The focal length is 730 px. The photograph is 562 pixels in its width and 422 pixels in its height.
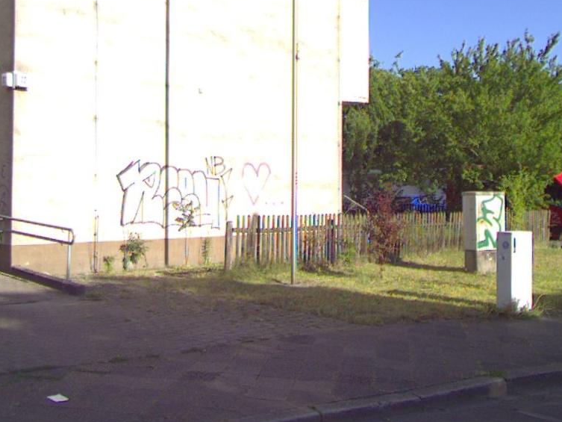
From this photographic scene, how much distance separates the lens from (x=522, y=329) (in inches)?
332

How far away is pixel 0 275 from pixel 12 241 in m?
0.79

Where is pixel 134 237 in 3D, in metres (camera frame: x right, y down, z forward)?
(-2.62, 0.46, 12.93)

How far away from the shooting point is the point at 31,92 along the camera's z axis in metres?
11.6

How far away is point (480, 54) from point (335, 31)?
16.2ft

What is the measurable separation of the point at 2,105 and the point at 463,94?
1355 cm

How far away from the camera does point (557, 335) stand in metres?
8.17

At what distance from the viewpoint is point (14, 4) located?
11.4m

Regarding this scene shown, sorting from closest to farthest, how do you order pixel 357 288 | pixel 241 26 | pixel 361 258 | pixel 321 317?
pixel 321 317 → pixel 357 288 → pixel 361 258 → pixel 241 26

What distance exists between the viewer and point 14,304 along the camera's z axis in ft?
29.3

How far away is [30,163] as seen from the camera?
11614 millimetres

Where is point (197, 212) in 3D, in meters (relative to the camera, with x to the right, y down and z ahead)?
(-1.66, 0.02, 14.33)

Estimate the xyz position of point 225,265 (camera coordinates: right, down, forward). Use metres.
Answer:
(-0.90, 0.83, 11.66)

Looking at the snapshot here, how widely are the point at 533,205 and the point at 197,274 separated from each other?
1120 centimetres

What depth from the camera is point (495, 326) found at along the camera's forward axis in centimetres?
841

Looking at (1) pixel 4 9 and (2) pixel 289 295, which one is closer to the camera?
(2) pixel 289 295

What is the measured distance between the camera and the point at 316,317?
28.0 ft

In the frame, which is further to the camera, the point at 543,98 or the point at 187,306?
the point at 543,98

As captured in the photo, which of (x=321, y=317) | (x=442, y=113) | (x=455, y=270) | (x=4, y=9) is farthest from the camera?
(x=442, y=113)

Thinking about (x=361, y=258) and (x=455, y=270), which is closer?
(x=455, y=270)

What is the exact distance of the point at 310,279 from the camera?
38.6 ft

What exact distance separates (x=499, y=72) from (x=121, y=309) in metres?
15.3

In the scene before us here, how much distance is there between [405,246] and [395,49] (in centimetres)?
4582
